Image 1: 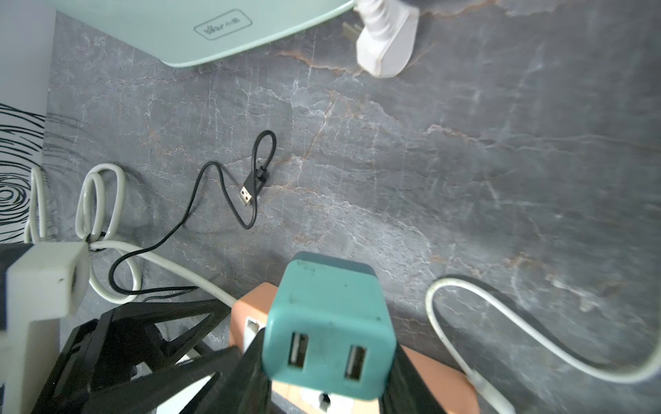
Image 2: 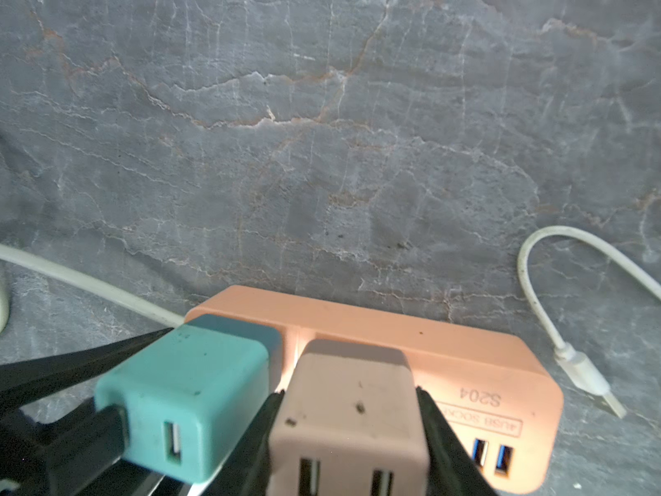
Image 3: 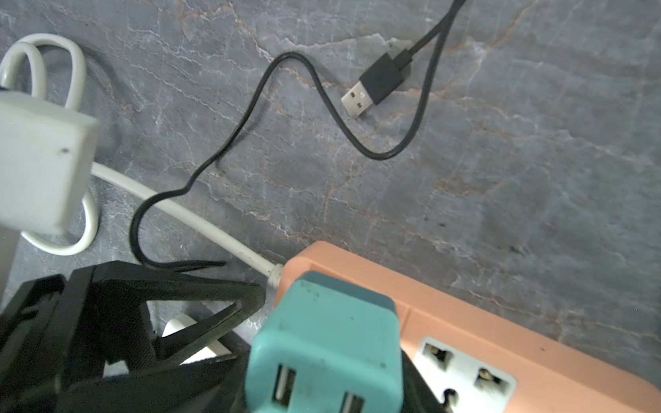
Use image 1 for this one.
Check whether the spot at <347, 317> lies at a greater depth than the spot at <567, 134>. No.
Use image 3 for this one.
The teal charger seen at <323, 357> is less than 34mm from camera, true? No.
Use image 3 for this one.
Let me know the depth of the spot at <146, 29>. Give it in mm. 173mm.
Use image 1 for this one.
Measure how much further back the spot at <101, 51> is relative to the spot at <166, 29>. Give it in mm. 130mm.
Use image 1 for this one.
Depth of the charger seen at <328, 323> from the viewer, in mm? 67mm.
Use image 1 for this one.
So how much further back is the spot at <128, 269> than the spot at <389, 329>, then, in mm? 211mm.
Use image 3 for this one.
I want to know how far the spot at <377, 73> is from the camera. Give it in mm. 123mm.
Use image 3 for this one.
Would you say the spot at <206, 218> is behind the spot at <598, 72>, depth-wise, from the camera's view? Yes.
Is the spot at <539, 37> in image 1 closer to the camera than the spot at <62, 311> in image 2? Yes.
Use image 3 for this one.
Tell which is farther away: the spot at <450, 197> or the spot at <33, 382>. The spot at <450, 197>.
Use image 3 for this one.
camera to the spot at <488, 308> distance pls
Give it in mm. 123mm.
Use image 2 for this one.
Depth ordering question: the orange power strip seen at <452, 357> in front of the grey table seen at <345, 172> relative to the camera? Yes.
